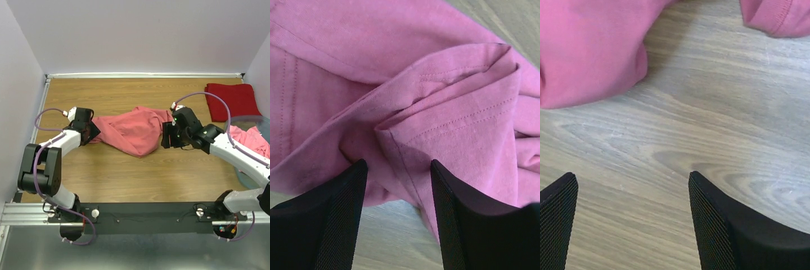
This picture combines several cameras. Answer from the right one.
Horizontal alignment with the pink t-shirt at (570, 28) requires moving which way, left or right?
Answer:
Left
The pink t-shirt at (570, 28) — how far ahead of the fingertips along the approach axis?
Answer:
0.144 metres
